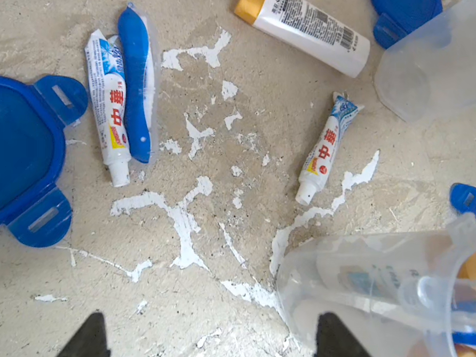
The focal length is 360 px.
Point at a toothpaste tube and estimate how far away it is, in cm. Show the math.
Position in the image: (317, 168)
Endpoints: (299, 203), (348, 100)
Span in the image = √((348 − 299)² + (203 − 100)²) = 114 px
Actual span ≈ 9.2 cm
Depth = focal length × actual span / span in the image = 360 × 9.2 / 114 = 29.1 cm
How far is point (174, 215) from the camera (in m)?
0.246
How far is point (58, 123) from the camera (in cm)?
22.9
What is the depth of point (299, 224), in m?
0.274
